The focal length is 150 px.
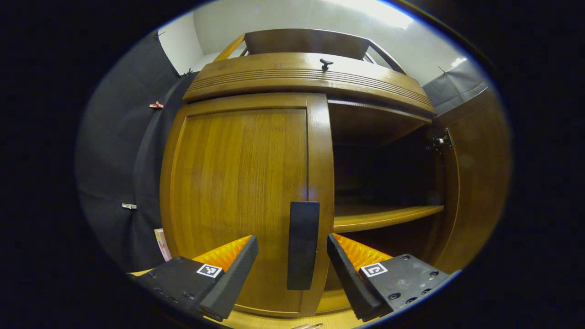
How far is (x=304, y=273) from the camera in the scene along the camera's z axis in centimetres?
12.5

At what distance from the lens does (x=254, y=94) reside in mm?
208

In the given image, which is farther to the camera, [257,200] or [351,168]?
[351,168]

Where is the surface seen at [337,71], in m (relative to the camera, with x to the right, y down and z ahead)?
(0.089, -0.209, 0.217)

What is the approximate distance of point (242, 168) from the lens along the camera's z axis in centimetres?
19.0

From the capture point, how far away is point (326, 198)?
0.178m

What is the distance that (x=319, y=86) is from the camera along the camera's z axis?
20.5 cm

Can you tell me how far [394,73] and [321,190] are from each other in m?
0.378

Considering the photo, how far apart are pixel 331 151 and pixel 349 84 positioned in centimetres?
15.4

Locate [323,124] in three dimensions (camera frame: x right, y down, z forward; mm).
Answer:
(46, -67, 197)

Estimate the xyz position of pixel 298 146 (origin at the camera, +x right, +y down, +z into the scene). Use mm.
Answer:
(10, -30, 194)

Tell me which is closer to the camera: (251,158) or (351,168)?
(251,158)

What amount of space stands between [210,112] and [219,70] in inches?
5.58

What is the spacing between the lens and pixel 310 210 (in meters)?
0.140

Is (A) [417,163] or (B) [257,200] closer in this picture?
(B) [257,200]

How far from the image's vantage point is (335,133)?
15.81 inches

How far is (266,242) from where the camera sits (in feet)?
0.559

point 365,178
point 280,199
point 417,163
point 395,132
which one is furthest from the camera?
point 365,178

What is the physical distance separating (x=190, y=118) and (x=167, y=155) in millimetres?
86

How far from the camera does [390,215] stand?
8.19 inches

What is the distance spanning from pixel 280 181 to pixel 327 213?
0.077 metres

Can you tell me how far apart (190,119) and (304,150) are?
0.212 meters

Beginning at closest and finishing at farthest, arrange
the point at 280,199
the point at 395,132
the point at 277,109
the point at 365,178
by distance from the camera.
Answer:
the point at 280,199, the point at 277,109, the point at 395,132, the point at 365,178
